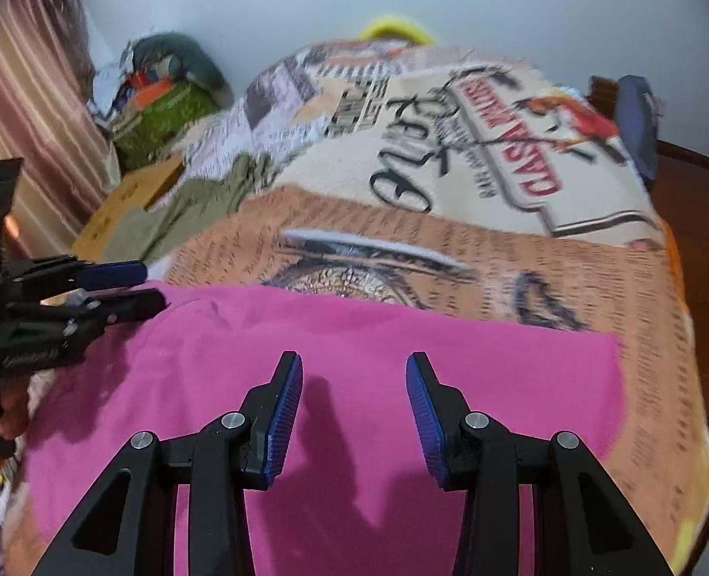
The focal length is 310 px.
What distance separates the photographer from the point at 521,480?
6.2cm

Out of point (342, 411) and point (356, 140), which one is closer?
point (342, 411)

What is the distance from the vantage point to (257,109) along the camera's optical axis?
494 millimetres

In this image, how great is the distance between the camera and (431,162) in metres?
0.267

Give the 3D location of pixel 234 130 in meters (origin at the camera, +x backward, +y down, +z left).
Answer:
(-0.498, -0.293, 0.223)

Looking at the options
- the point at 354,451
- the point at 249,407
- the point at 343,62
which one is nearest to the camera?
the point at 249,407

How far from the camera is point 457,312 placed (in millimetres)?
177

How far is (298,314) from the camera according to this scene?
174 millimetres

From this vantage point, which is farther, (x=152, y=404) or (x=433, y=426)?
(x=152, y=404)

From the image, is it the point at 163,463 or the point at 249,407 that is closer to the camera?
the point at 163,463

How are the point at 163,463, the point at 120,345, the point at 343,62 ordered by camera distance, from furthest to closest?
1. the point at 343,62
2. the point at 120,345
3. the point at 163,463

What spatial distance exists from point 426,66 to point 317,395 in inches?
20.08

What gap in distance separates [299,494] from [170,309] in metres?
0.138

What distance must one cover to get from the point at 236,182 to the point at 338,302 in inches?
10.11

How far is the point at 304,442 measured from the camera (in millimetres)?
127

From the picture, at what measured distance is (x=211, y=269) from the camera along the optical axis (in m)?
0.220

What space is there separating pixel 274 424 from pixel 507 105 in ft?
1.270

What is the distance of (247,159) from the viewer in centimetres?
38.9

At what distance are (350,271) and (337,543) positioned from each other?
150mm

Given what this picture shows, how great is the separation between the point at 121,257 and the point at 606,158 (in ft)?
2.106

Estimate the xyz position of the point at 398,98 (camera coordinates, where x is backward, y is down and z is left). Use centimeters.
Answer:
(-39.5, -27.7, -6.5)

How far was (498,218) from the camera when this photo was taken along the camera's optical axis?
0.218 meters

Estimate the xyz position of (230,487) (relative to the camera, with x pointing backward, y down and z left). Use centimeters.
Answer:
(-5.4, 4.3, 2.7)
